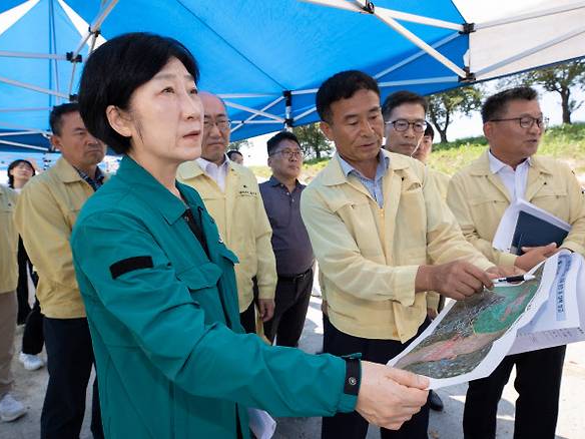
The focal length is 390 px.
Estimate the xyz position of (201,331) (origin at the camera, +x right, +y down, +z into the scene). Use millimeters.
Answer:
(-175, 216, 766)

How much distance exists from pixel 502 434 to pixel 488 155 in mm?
1688

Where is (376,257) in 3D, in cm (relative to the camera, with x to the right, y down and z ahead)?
(35, 15, 161)

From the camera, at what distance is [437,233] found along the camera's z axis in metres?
1.70

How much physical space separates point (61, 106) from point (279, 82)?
291cm

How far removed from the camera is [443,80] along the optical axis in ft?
11.7

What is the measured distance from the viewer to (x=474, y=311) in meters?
1.11

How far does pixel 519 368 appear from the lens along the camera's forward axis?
1964 mm

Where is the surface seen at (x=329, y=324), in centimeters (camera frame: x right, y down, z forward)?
(18, 51, 192)

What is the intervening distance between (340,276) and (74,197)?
61.7 inches

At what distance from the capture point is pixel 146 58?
92 cm

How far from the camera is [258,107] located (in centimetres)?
592

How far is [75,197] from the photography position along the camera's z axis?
2.19m

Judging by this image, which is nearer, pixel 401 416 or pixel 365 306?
pixel 401 416

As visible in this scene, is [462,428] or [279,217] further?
[279,217]

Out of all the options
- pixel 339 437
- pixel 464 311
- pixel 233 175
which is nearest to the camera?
pixel 464 311

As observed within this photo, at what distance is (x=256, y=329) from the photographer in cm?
258

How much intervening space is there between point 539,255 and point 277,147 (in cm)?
248

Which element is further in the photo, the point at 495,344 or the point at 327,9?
the point at 327,9

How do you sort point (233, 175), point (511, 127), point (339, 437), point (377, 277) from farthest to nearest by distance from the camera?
1. point (233, 175)
2. point (511, 127)
3. point (339, 437)
4. point (377, 277)

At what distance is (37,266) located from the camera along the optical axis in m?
2.11

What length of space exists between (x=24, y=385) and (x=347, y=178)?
3.21 m

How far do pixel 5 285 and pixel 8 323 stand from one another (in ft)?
0.96
